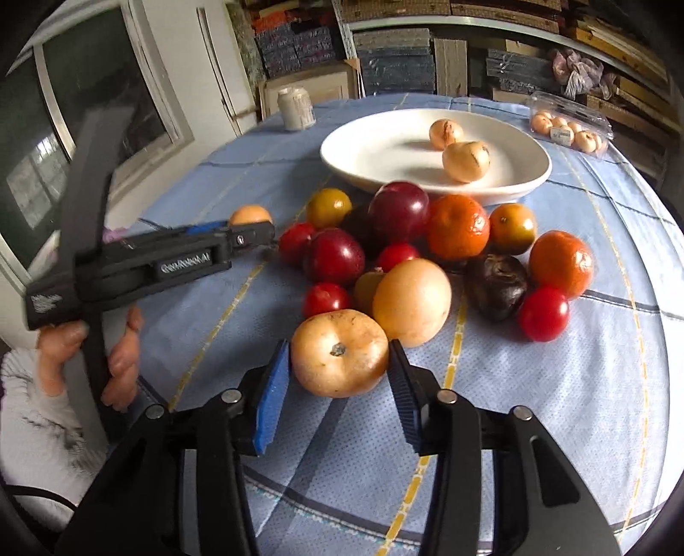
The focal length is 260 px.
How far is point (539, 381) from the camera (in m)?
0.104
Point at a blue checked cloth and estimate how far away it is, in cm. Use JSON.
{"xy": [328, 489], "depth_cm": 9.7}
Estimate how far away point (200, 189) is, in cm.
35.8
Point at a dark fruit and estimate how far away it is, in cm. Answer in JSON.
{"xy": [495, 280], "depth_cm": 13.1}
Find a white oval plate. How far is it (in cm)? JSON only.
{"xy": [383, 147], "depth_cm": 30.0}
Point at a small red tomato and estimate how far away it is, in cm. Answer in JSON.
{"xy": [324, 298], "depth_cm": 14.1}
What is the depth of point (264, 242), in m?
0.189
